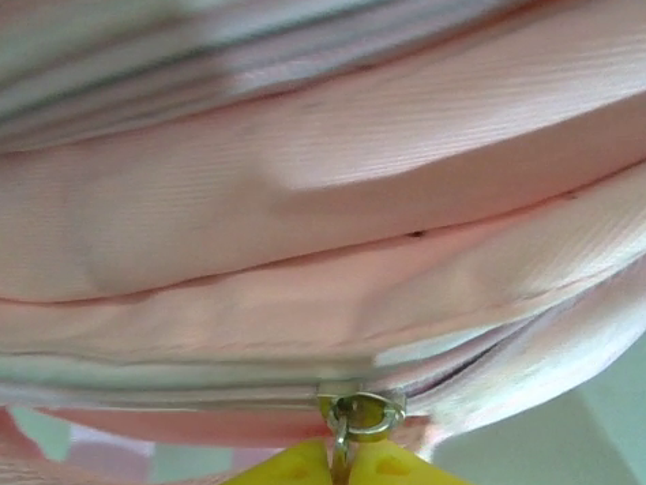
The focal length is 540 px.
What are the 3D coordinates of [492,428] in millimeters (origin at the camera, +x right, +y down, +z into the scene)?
(65, 72, 201)

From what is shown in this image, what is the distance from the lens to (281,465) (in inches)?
3.13

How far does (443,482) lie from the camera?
7.3 centimetres

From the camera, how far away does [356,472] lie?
0.077 m

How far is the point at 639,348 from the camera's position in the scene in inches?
7.93

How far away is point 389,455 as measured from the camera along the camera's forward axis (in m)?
0.082

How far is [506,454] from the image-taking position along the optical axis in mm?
199

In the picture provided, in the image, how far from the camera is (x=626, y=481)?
196 millimetres

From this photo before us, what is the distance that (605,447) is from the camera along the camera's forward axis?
198 mm

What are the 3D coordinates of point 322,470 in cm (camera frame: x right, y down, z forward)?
(0.0, 3.4, 7.8)

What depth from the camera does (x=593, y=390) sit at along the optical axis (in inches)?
7.89

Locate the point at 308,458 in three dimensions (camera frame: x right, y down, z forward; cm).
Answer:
(-0.2, 3.4, 8.2)
